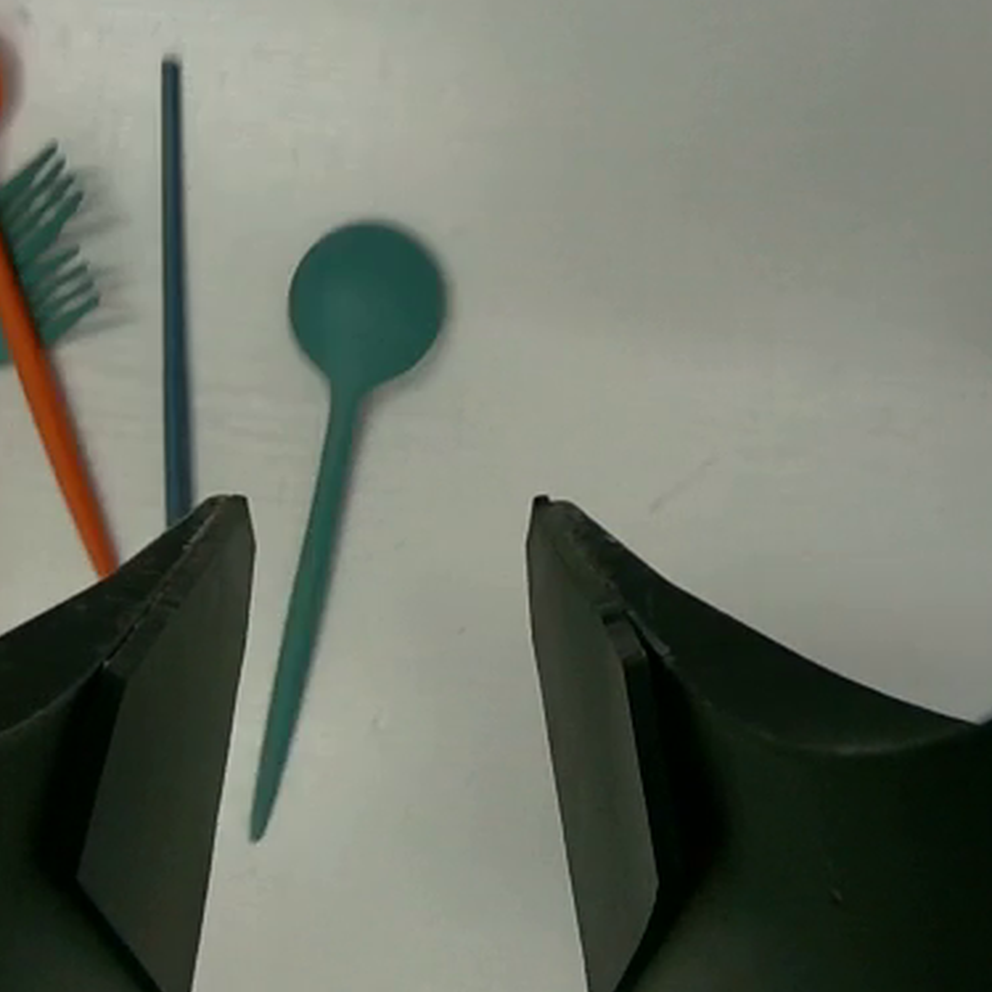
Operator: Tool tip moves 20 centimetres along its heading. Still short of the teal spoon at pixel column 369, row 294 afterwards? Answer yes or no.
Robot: no
